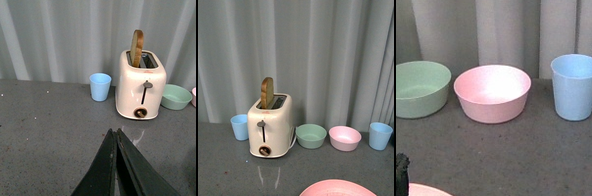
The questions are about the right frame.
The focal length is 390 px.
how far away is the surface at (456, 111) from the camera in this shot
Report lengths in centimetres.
~62 centimetres
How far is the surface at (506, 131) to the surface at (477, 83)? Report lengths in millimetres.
~116 millimetres
